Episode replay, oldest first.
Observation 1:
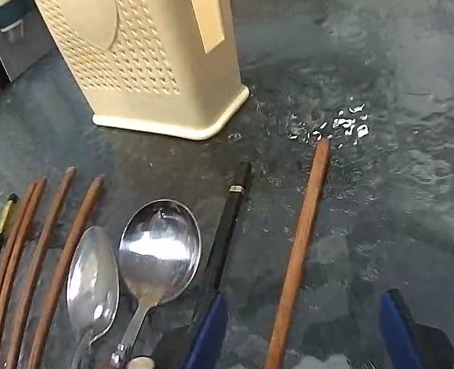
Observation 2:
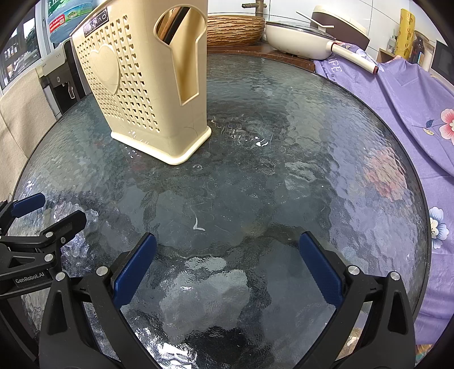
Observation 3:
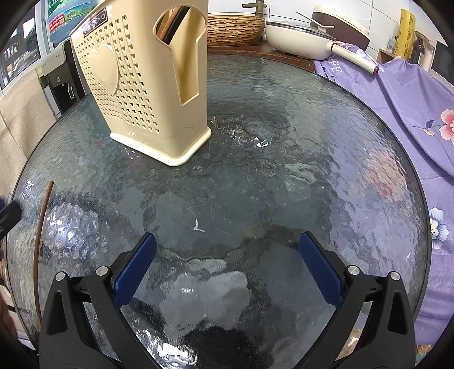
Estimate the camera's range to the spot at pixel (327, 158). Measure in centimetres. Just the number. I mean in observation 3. 16.5
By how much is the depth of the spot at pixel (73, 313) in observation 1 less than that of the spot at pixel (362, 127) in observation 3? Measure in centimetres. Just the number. 5.3
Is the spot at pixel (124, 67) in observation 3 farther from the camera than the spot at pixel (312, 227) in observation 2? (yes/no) No.
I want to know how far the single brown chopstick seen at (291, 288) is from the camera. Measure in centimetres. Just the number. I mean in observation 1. 14.6
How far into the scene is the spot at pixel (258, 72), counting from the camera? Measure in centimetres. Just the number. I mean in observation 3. 32.3
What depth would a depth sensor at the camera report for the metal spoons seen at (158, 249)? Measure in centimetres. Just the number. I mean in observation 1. 15.8
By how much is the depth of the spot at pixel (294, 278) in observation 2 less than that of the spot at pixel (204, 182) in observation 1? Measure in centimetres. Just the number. 11.0
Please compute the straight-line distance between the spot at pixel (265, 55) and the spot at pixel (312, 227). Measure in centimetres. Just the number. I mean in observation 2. 58.7
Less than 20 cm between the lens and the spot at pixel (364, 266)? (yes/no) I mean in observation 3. Yes.
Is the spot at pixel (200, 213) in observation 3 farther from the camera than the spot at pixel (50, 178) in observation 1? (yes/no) No.
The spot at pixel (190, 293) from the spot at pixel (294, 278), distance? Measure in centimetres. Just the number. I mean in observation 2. 6.9
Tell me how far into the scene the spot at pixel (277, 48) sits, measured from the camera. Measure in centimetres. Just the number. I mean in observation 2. 49.8
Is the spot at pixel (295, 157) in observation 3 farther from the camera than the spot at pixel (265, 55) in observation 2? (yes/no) No.
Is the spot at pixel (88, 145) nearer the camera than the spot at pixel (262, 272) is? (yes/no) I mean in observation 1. No.
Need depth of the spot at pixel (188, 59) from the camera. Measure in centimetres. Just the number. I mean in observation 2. 10.4
